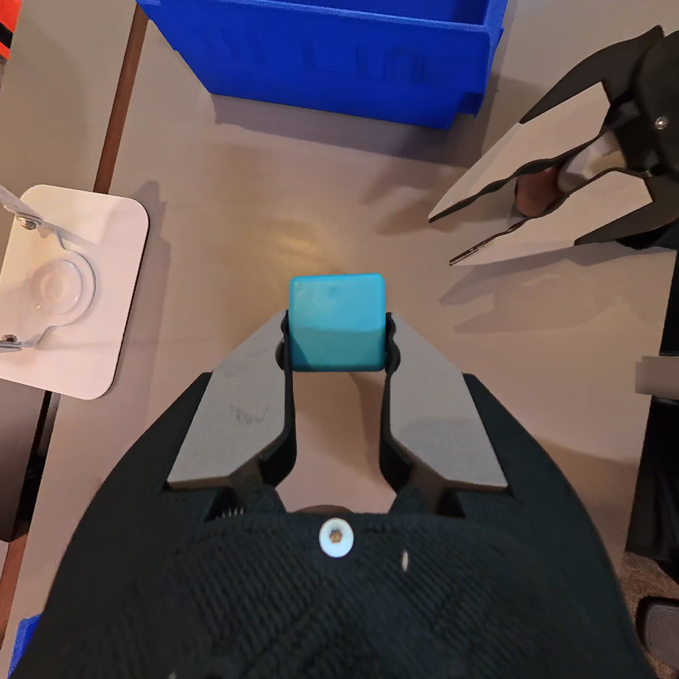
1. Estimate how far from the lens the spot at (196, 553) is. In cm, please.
Close to 4.8 centimeters.
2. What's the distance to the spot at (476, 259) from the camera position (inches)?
It's roughly 6.8 inches from the lens.
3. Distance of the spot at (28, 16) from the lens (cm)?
I'd estimate 34.6 centimeters.
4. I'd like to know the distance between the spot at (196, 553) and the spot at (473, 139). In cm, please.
About 36.7 centimeters apart.
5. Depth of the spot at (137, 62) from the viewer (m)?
Its depth is about 0.327 meters.
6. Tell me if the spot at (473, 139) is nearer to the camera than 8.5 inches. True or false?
False.
